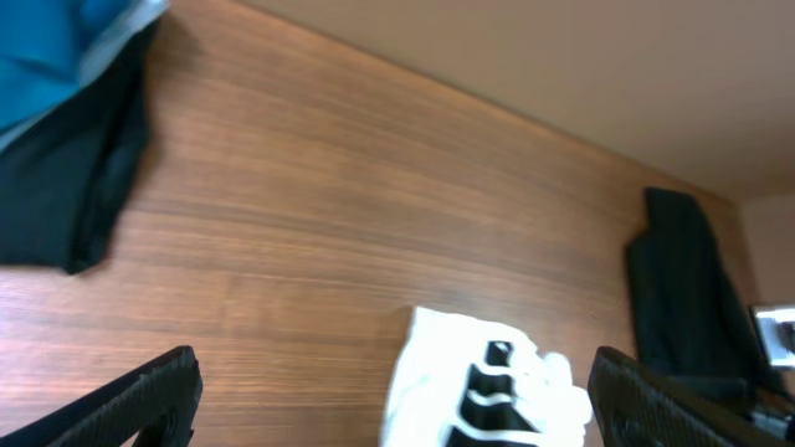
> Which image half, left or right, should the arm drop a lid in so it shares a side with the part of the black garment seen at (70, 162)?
Left.
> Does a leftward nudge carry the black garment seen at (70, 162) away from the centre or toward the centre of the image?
Away from the centre.
